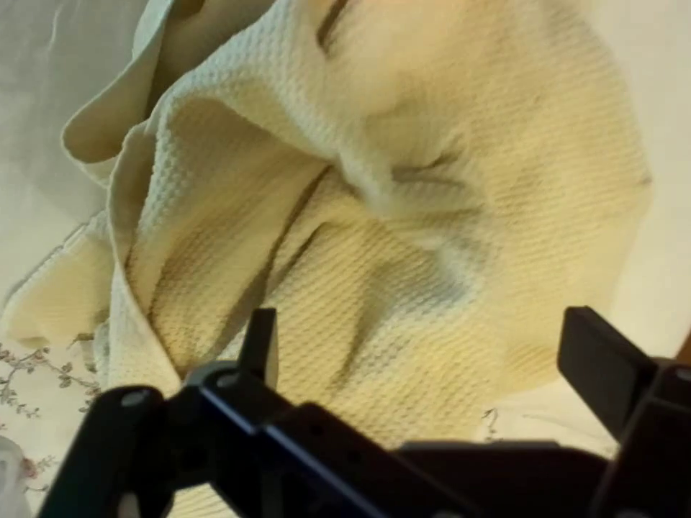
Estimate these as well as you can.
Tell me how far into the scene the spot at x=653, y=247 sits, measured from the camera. The depth is 43.2 cm.
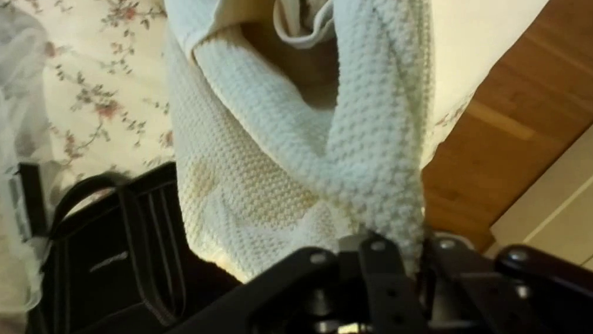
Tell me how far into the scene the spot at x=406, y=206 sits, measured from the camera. The depth is 14.4 cm.
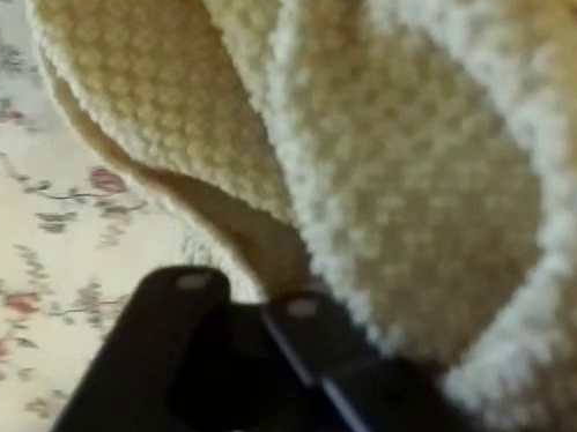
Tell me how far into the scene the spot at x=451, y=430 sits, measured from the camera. The depth is 9.1 cm.
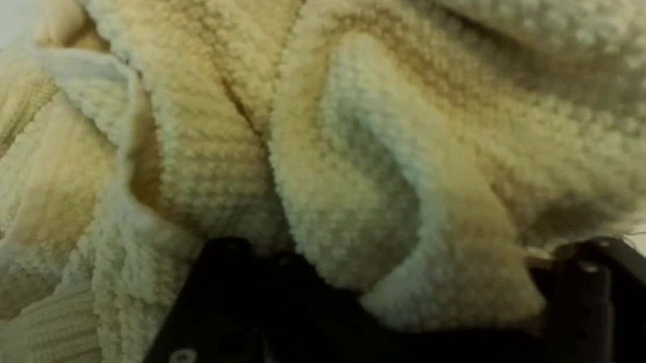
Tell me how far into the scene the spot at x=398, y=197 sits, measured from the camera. The depth is 9.3 cm.
